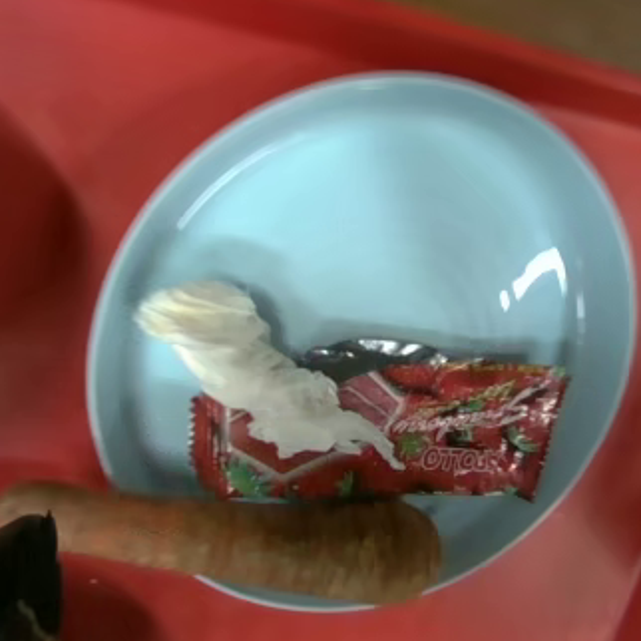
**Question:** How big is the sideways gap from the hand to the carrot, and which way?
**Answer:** left 0.6 centimetres

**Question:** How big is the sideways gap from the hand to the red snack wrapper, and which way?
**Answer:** right 3.3 centimetres

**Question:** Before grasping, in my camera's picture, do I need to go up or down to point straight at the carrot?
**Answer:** down

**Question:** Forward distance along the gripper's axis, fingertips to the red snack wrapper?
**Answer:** 12.7 centimetres

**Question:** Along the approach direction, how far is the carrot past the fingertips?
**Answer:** 8.4 centimetres

